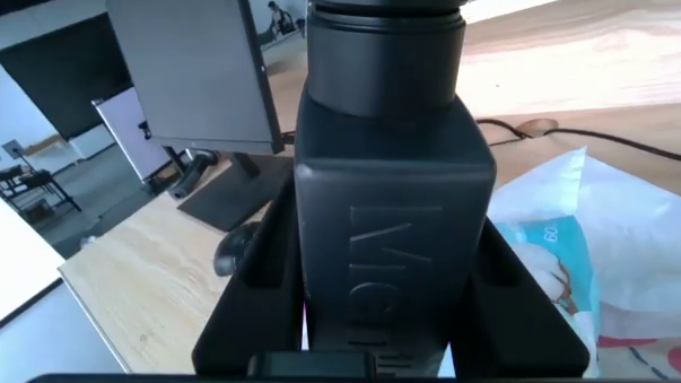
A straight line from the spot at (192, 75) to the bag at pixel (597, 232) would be 0.48 meters long.
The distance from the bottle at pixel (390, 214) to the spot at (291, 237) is 0.03 meters.
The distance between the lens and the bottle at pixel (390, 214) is 0.07 meters.
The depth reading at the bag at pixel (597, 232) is 0.24 meters.
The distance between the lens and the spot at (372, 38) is 0.06 meters.
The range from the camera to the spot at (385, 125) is 0.07 meters.
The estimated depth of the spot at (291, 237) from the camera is 0.09 meters.
